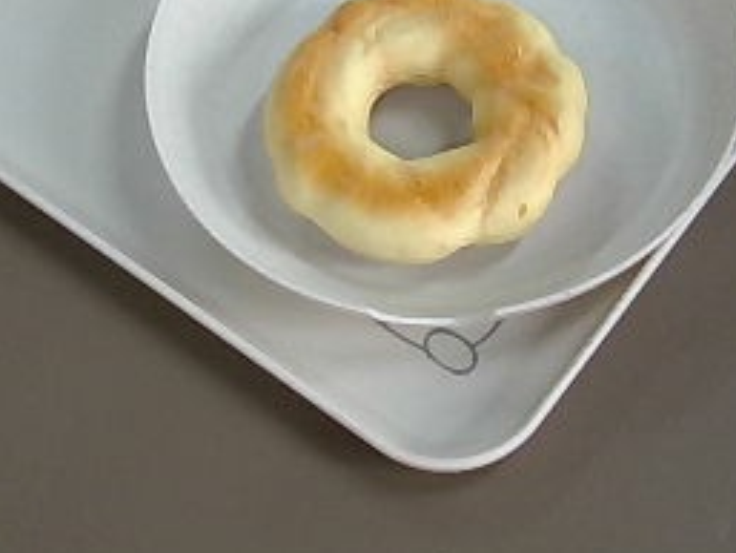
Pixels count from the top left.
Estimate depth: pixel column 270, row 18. about 18.8 inches
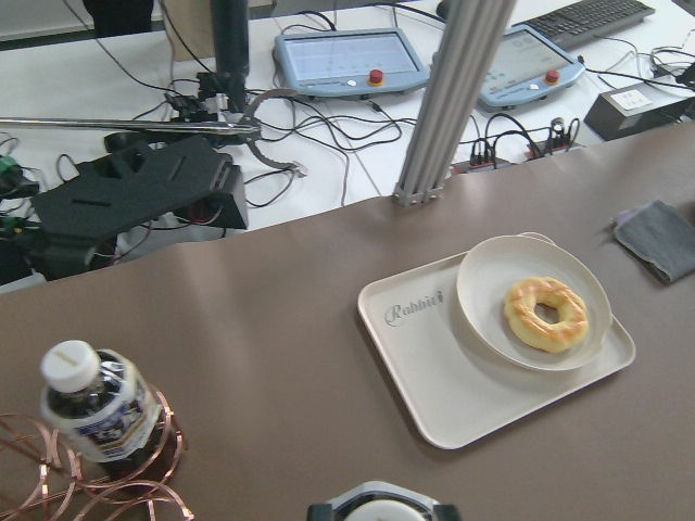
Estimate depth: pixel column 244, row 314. about 23.7 inches
